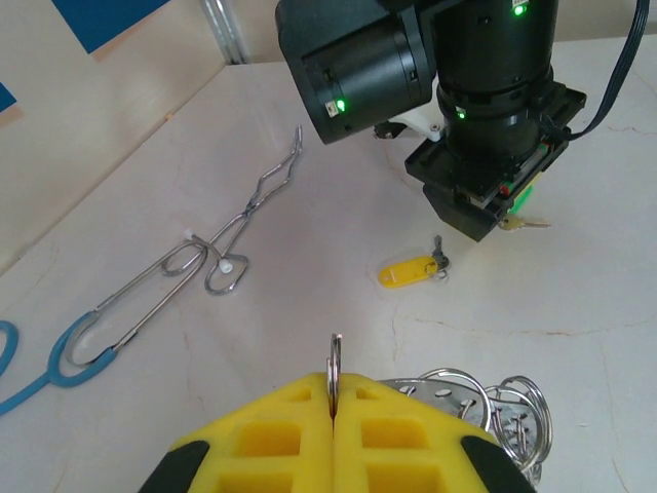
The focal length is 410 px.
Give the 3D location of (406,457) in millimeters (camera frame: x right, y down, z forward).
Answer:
(12, 32, 61)

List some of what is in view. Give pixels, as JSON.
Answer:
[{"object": "keyring", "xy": [486, 405]}]

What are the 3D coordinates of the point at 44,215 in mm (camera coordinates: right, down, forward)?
(-392, -42, 550)

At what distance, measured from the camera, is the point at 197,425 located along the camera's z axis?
28.8 centimetres

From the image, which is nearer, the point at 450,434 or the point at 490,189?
the point at 450,434

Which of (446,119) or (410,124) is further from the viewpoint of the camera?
(410,124)

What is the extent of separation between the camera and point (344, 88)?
0.583 feet

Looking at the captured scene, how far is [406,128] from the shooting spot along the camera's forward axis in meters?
0.30

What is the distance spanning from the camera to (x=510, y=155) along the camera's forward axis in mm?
234

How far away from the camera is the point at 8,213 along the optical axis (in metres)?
0.51

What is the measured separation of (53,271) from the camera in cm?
45.9

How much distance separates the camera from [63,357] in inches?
14.31

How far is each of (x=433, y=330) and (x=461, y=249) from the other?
0.261 feet

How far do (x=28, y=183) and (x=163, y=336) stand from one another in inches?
13.70

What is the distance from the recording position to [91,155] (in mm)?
598

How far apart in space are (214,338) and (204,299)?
46 millimetres

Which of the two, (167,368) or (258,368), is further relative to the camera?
(167,368)

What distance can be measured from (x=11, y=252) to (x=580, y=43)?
0.77 m
